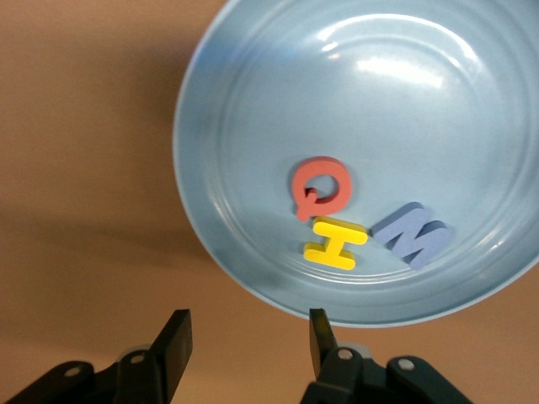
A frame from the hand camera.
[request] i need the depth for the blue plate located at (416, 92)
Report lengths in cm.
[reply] 15.8 centimeters.
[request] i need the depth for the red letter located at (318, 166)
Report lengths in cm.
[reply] 17.1 centimeters.
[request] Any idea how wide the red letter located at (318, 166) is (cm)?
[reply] 3.2 centimeters.
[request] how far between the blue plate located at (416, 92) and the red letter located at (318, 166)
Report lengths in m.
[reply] 0.059 meters.
